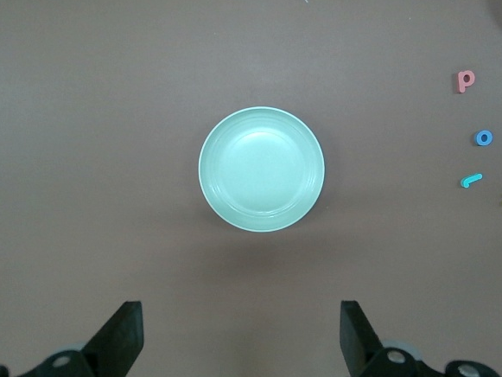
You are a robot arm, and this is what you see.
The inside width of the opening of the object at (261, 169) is 18.5 centimetres.
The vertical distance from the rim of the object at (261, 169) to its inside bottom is 2.0 centimetres.
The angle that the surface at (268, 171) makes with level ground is 1 degree.
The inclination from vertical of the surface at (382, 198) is 90 degrees.
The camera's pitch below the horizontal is 79 degrees.
